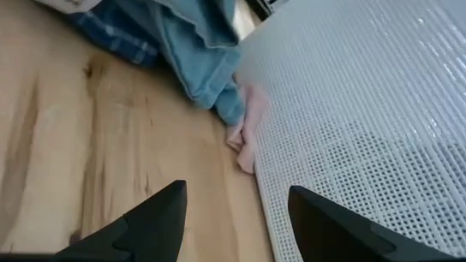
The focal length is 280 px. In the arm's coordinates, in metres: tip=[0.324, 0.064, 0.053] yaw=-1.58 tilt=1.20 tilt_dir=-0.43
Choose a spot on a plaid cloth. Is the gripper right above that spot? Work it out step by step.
Plaid cloth: pixel (106, 25)
Spot straight below the gripper: (131, 246)
Gap right in the image ≈ -0.060 m
Gap up in the image ≈ 0.126 m
Image right, in the arm's axes = (cos(yaw), sin(yaw)) = (cos(-1.58), sin(-1.58)) = (-0.009, -1.000)
Image up, in the arm's axes = (-sin(yaw), cos(yaw)) = (1.000, -0.009)
Move = gap right · image right + gap up · image up = -0.060 · (-0.009, -1.000) + 0.126 · (1.000, -0.009) = (0.127, 0.059) m
New position = tip + move = (0.324, 0.064) + (0.127, 0.059) = (0.451, 0.123) m
Distance to move = √(0.127² + 0.059²) = 0.140 m
Lined up (within 0.02 m)? 0.140 ≥ 0.02, so no
